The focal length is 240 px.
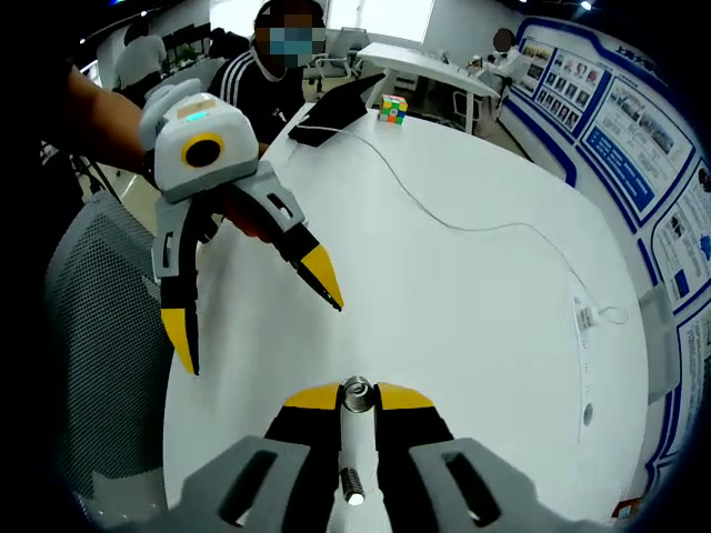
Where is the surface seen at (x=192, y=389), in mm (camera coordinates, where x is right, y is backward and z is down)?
(-169, -172, 117)

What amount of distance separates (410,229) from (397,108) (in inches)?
13.66

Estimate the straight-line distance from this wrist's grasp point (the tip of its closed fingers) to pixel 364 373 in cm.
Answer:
8.9

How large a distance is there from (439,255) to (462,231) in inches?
2.69

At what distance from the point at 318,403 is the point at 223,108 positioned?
0.529ft

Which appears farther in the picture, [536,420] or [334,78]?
[334,78]

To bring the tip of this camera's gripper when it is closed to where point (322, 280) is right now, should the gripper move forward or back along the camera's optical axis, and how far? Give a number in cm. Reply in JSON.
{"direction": "forward", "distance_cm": 3.6}

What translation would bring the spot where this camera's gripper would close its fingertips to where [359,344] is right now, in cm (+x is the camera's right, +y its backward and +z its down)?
(-0.4, -9.6, 0.7)

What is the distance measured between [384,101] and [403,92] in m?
3.10

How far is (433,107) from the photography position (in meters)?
1.82

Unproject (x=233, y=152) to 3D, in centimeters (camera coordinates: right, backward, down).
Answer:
(-8.1, -12.0, -7.8)

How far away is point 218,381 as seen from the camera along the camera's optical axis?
18.2cm

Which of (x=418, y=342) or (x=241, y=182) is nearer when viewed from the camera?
(x=241, y=182)

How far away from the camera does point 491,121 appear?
67.24 inches

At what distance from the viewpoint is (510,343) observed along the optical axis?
23.8cm

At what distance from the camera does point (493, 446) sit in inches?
6.90

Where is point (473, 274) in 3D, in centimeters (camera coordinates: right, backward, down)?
(14.9, -28.0, 0.1)

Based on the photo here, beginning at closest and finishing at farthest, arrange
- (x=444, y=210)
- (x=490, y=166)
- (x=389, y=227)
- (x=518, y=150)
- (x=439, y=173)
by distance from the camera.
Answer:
(x=389, y=227)
(x=444, y=210)
(x=439, y=173)
(x=490, y=166)
(x=518, y=150)

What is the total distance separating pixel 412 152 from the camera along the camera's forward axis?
40.4 cm

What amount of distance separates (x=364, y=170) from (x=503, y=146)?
2.88 meters

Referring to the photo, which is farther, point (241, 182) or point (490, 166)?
point (490, 166)

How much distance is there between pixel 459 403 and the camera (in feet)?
0.66

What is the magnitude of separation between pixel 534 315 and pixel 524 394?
0.12 metres

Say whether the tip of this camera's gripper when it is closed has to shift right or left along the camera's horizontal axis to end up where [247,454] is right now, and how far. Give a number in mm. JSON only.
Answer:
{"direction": "left", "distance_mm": 35}

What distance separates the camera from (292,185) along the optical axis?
31.7cm

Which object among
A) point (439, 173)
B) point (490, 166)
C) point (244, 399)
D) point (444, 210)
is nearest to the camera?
point (244, 399)

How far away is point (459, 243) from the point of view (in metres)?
0.30
